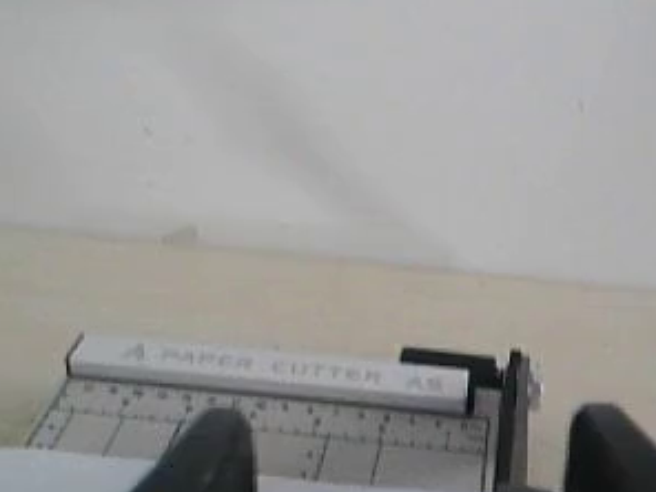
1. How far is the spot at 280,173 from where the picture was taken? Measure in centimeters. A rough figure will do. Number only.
58
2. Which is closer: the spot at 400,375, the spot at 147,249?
spot at 400,375
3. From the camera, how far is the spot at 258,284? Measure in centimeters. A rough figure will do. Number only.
58
